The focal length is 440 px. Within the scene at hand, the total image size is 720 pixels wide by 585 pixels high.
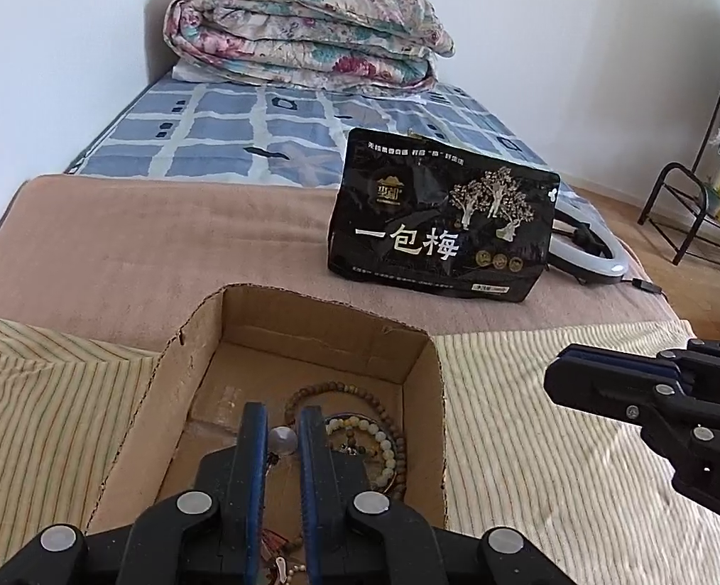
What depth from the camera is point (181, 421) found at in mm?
267

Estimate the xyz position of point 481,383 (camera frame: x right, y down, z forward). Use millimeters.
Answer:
(111, 79, 377)

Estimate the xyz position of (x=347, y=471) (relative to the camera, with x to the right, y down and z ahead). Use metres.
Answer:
(-0.002, 0.039, 0.091)

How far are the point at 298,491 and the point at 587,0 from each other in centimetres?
200.0

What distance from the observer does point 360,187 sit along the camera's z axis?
407 millimetres

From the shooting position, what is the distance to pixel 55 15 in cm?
41.1

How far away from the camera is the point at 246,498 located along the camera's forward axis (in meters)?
0.08

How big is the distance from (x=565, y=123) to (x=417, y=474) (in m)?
1.92

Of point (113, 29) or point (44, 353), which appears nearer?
point (44, 353)

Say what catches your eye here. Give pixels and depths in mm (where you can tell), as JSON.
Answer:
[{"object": "beaded bracelets", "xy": [365, 426]}, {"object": "cardboard box", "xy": [425, 397], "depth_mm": 298}]

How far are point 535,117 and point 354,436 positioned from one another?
1807 millimetres

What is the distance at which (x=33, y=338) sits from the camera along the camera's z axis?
0.935 feet

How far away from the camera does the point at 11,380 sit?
0.25 meters

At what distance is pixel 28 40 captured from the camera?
0.36m

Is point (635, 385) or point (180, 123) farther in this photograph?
point (180, 123)

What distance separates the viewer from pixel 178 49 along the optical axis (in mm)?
883

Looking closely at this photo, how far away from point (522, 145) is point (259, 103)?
697 mm

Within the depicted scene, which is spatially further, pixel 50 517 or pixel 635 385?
pixel 50 517
